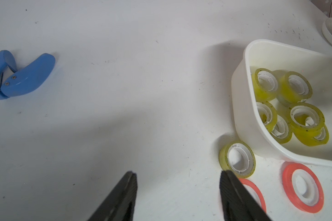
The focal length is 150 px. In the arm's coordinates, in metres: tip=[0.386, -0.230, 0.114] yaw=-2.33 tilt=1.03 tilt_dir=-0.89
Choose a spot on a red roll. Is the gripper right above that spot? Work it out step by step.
Red roll: pixel (259, 195)
Where the gripper would land: (160, 182)
Gap right in the image ~ 0.122 m
Gap up in the image ~ -0.012 m
Image right, in the arm's axes = (cos(yaw), sin(yaw)) = (cos(-2.33), sin(-2.33)) = (-0.688, -0.725)
Image up, in the arm's axes = (-sin(yaw), cos(yaw)) = (0.725, -0.688)
Move = gap right * image right + gap up * image up = 0.122 * (-0.688, -0.725) + (-0.012) * (0.725, -0.688) = (-0.093, -0.080) m
Target = tip + move = (0.386, -0.230) + (-0.093, -0.080) = (0.293, -0.310) m
Distance to move = sqrt((-0.093)**2 + (-0.080)**2) = 0.123 m
Lined up (within 0.02 m)? 0.123 >= 0.02, so no
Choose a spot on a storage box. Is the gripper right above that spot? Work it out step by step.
Storage box: pixel (243, 107)
Where the gripper would land: (160, 182)
Gap right in the image ~ 0.098 m
Gap up in the image ~ 0.079 m
Image right, in the arm's axes = (cos(yaw), sin(yaw)) = (cos(-2.33), sin(-2.33)) = (-0.688, -0.725)
Image up, in the arm's axes = (-sin(yaw), cos(yaw)) = (0.725, -0.688)
Move = gap right * image right + gap up * image up = 0.098 * (-0.688, -0.725) + 0.079 * (0.725, -0.688) = (-0.010, -0.125) m
Target = tip + move = (0.386, -0.230) + (-0.010, -0.125) = (0.376, -0.355) m
Distance to move = sqrt((-0.010)**2 + (-0.125)**2) = 0.125 m
Lined up (within 0.02 m)? 0.125 >= 0.02, so no
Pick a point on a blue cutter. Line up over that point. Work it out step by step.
Blue cutter: pixel (19, 74)
Where the gripper would land: (160, 182)
Gap right in the image ~ -0.174 m
Gap up in the image ~ 0.101 m
Image right, in the arm's axes = (cos(yaw), sin(yaw)) = (cos(-2.33), sin(-2.33)) = (-0.688, -0.725)
Image up, in the arm's axes = (-sin(yaw), cos(yaw)) = (0.725, -0.688)
Move = gap right * image right + gap up * image up = -0.174 * (-0.688, -0.725) + 0.101 * (0.725, -0.688) = (0.193, 0.057) m
Target = tip + move = (0.386, -0.230) + (0.193, 0.057) = (0.579, -0.173) m
Distance to move = sqrt(0.193**2 + 0.057**2) = 0.201 m
Lined up already (within 0.02 m)? 0.201 >= 0.02, so no
